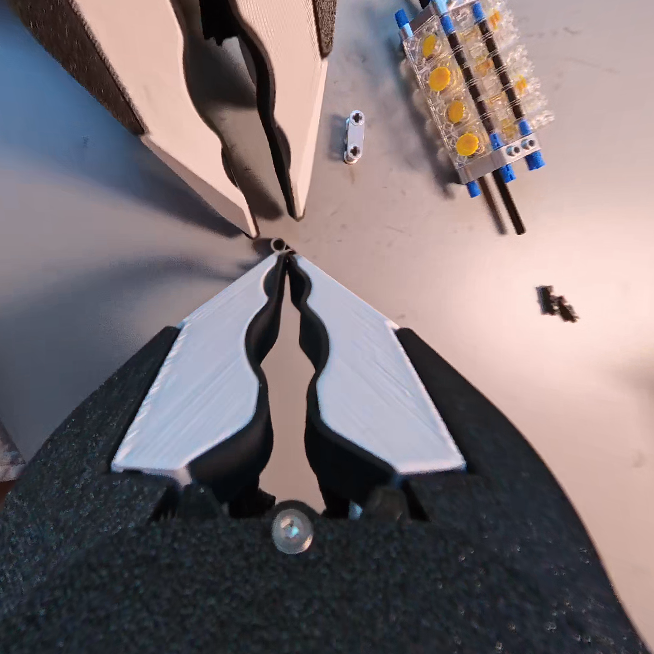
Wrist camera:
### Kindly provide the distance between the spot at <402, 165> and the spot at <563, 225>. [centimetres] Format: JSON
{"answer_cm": 9.6}

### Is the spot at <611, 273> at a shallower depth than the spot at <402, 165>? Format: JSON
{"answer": false}

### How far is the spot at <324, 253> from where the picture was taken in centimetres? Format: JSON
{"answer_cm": 18.1}

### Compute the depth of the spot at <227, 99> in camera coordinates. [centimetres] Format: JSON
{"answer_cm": 16.2}

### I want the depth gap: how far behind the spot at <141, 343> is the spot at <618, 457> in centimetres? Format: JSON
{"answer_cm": 6.4}

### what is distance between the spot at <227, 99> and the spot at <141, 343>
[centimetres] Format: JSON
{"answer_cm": 12.4}

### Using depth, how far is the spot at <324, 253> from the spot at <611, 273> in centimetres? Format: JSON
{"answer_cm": 16.2}

